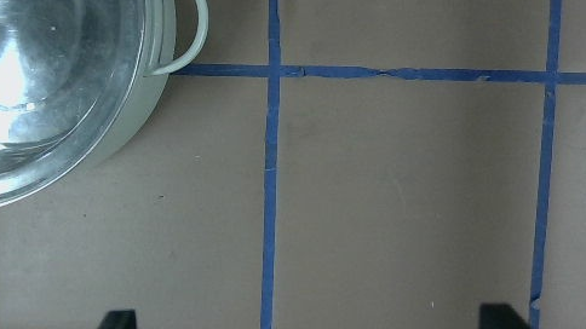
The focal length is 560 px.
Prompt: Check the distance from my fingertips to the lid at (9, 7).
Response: 31.0 cm

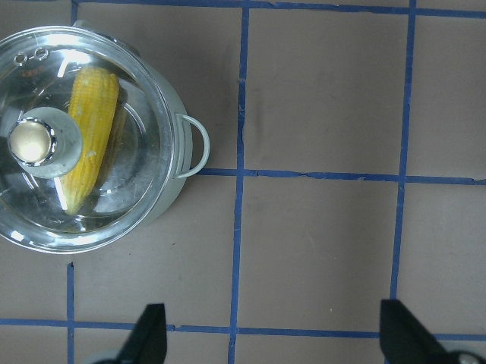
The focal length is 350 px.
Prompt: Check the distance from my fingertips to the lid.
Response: 34.4 cm

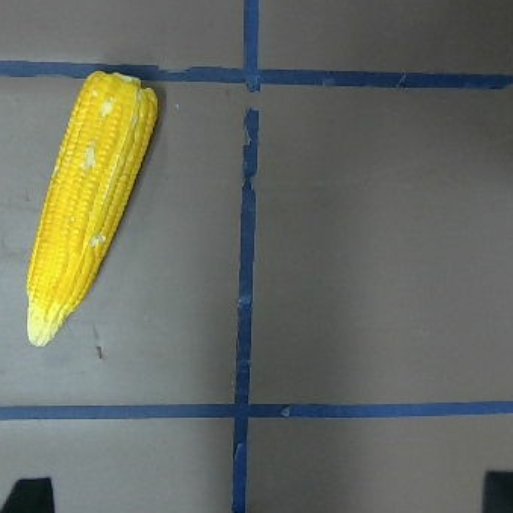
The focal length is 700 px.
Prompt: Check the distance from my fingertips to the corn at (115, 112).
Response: 31.1 cm

